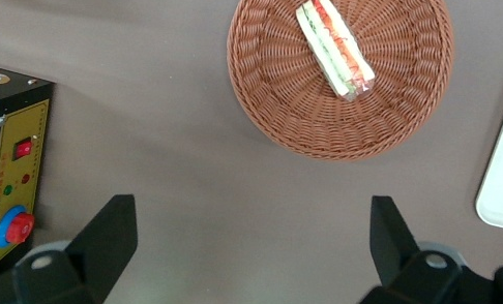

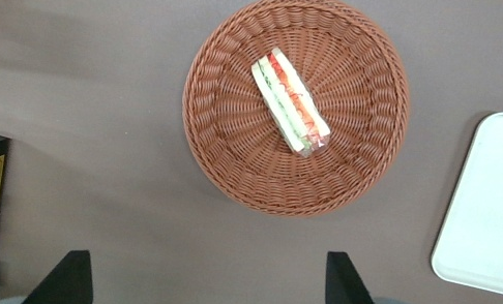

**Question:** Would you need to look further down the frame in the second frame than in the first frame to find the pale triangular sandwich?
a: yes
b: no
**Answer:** a: yes

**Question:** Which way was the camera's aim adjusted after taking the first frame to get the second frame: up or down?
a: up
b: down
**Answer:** a: up

